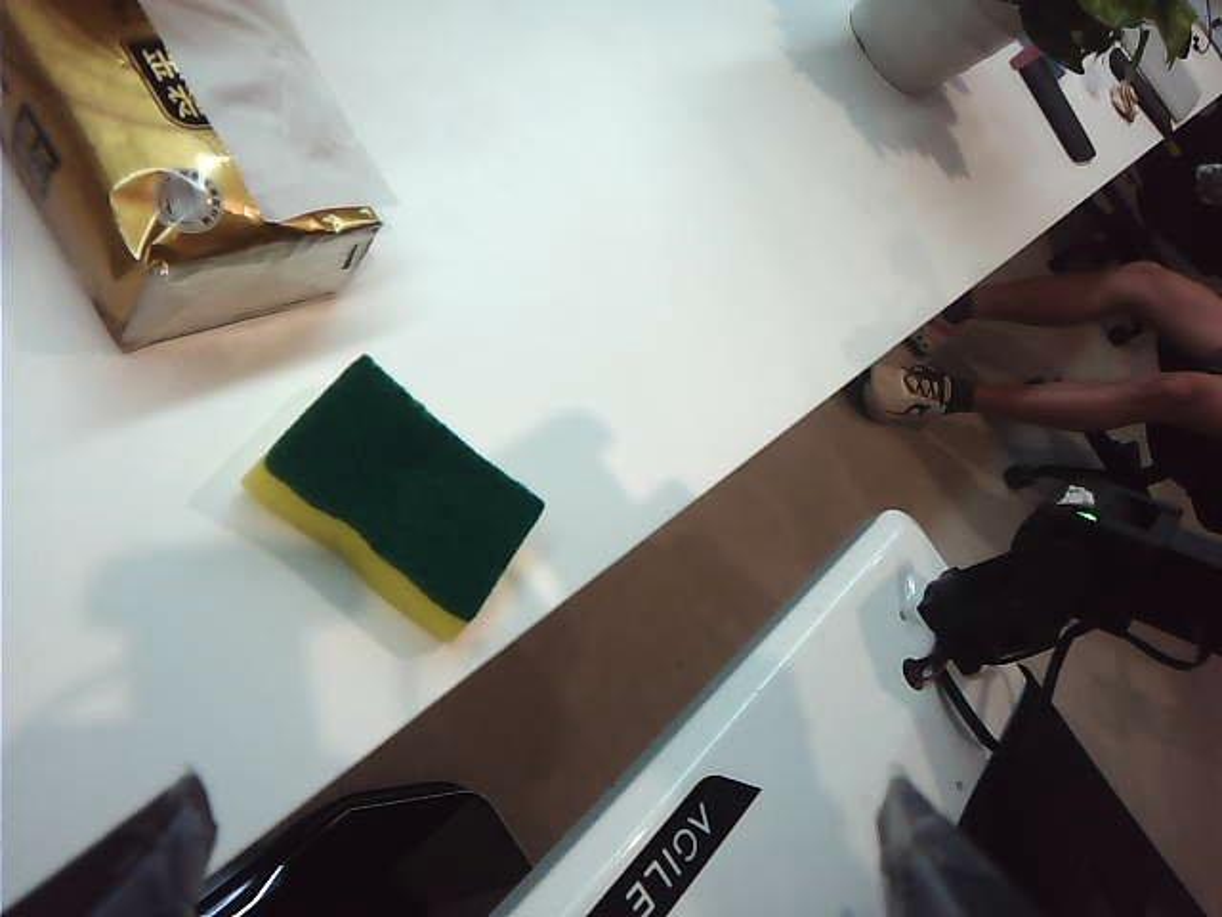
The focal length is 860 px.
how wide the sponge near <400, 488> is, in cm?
6.8 cm
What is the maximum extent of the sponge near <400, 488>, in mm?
100 mm
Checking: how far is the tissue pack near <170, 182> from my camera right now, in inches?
12.0 in
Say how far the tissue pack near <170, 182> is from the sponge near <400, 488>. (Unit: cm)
13.6 cm
